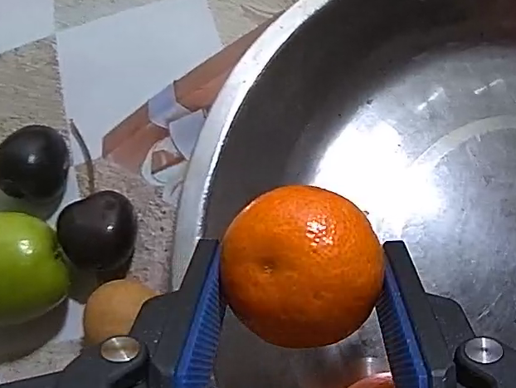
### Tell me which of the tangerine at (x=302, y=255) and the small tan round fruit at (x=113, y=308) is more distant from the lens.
The small tan round fruit is more distant.

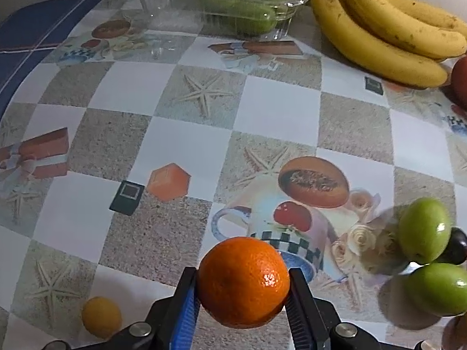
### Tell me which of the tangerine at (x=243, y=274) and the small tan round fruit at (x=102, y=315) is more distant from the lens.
The small tan round fruit is more distant.

